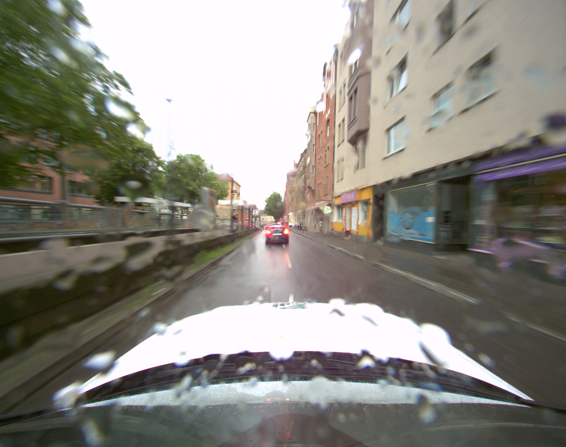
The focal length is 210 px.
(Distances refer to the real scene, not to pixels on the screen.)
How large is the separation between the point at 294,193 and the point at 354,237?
47.2 meters

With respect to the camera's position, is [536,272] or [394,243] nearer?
[536,272]

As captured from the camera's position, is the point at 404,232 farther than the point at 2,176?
No

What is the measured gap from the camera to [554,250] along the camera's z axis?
5111 millimetres

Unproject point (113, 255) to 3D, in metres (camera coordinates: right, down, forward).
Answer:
(-3.67, 0.69, 4.47)

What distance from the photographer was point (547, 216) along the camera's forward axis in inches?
204

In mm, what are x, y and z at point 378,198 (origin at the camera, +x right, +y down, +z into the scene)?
(5576, -1436, 12897)

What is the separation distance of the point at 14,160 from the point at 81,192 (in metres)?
19.4

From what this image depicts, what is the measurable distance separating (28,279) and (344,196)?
55.5ft

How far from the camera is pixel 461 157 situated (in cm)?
665

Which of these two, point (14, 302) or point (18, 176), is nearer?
point (14, 302)

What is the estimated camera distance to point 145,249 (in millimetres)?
5625

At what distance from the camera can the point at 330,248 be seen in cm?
1308

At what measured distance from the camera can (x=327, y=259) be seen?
9.11 metres

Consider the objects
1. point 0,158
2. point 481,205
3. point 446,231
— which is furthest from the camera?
point 0,158

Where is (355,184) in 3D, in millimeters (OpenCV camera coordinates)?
(5166, -2802, 15948)

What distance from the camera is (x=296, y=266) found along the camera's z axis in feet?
25.8

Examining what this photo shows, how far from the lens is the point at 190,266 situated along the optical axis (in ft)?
21.4

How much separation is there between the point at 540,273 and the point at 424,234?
3834mm

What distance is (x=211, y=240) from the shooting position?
9.06 metres

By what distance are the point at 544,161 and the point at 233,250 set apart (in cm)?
1152

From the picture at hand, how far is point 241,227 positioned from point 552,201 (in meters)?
17.8

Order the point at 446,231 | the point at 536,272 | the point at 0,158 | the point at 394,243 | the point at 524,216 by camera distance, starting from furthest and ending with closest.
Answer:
1. the point at 0,158
2. the point at 394,243
3. the point at 446,231
4. the point at 524,216
5. the point at 536,272
